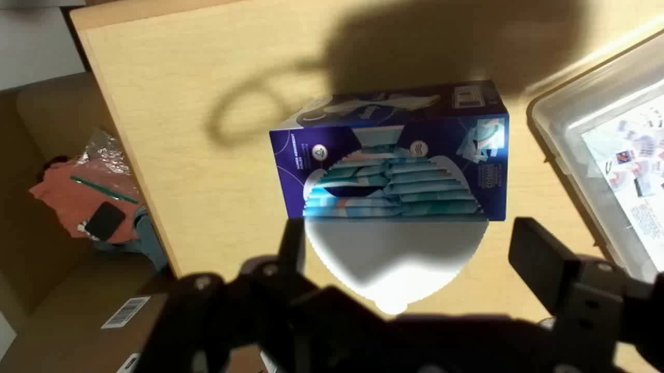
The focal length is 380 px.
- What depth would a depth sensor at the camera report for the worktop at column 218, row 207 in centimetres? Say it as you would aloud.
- fifty-nine centimetres
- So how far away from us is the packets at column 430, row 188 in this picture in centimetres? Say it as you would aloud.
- thirty-three centimetres
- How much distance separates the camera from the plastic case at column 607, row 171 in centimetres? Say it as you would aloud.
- thirty centimetres
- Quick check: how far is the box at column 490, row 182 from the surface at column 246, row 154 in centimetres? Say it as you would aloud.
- thirty-four centimetres
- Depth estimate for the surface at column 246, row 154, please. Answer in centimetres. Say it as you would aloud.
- fifty-three centimetres
